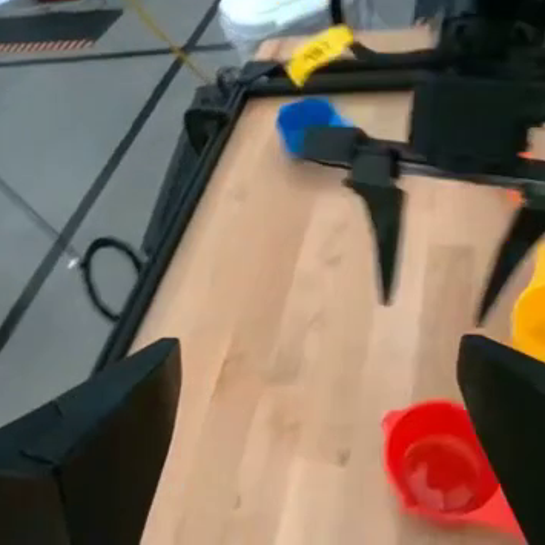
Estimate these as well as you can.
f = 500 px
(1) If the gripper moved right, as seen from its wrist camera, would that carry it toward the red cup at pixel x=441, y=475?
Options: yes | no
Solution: yes
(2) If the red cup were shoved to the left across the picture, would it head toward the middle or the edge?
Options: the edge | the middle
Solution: the middle
